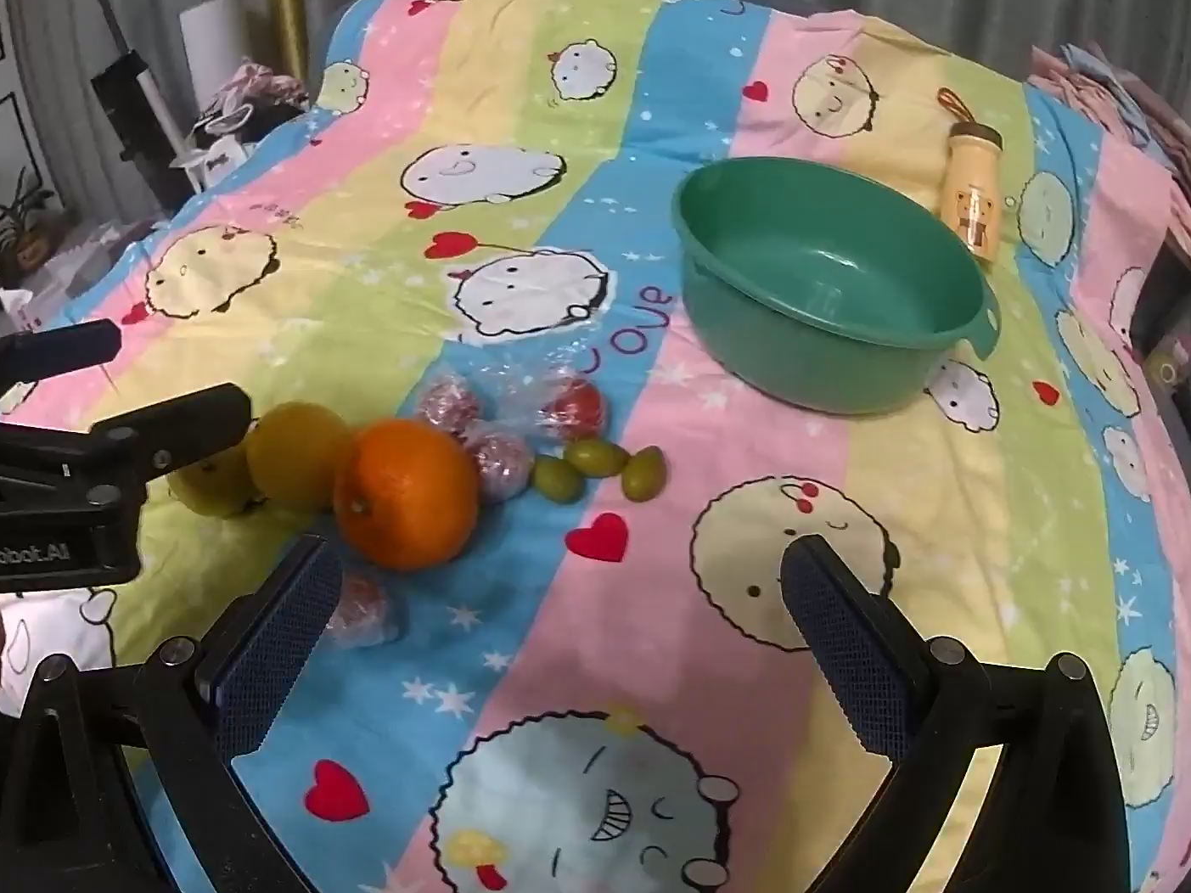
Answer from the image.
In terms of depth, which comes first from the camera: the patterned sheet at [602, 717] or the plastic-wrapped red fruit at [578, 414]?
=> patterned sheet
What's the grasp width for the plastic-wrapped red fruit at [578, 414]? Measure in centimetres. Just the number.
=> 3.3
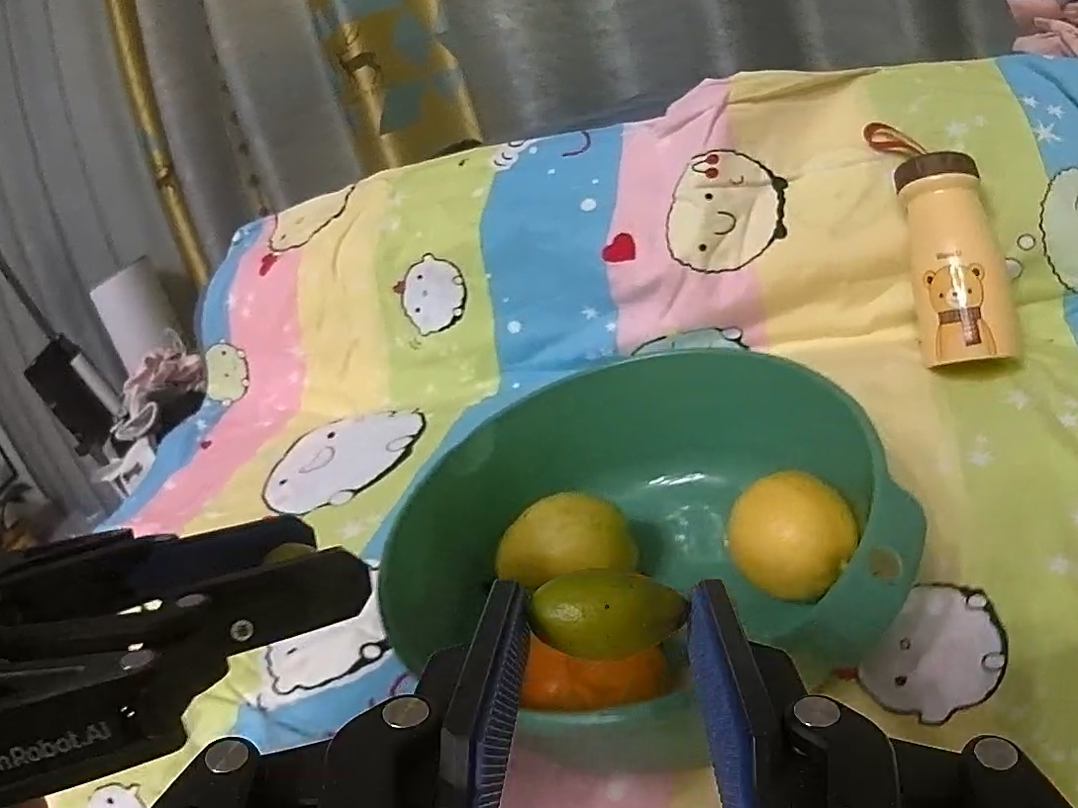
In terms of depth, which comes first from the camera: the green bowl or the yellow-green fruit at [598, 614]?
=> yellow-green fruit
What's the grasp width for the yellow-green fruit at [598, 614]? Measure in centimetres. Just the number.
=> 1.7
